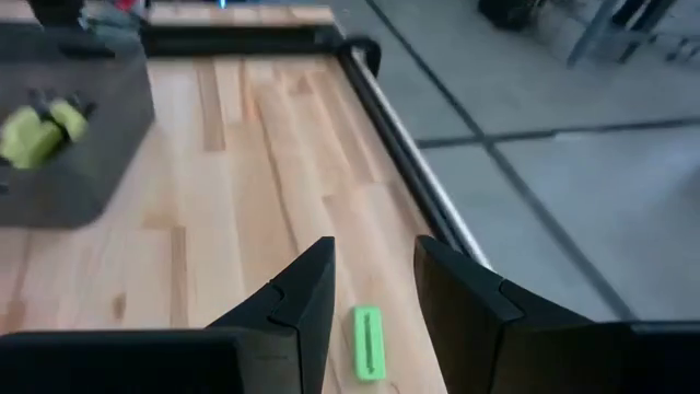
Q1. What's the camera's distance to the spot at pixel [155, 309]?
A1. 271 millimetres

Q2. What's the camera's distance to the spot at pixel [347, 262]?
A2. 324 millimetres

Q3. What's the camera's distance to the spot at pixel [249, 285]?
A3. 296 millimetres

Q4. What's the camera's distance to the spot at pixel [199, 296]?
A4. 283 millimetres

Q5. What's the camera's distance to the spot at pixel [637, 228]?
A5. 1644 millimetres

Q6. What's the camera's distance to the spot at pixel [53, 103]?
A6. 367 millimetres

